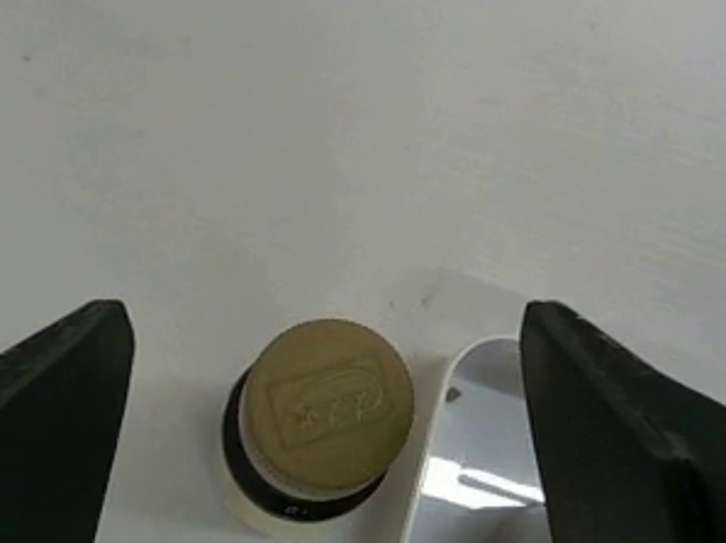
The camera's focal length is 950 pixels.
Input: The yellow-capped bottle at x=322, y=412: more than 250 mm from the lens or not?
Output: No.
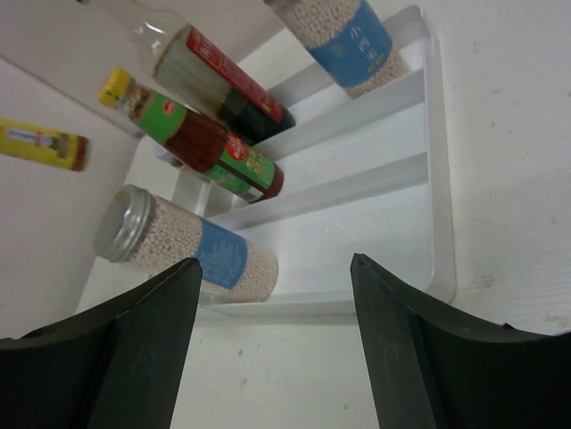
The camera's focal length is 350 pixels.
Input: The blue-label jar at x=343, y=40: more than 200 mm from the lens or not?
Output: Yes.
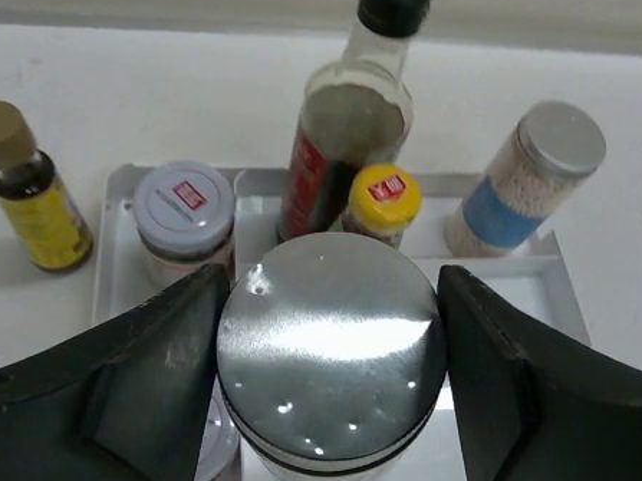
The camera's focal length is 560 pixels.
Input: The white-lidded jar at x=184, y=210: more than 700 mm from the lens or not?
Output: No.
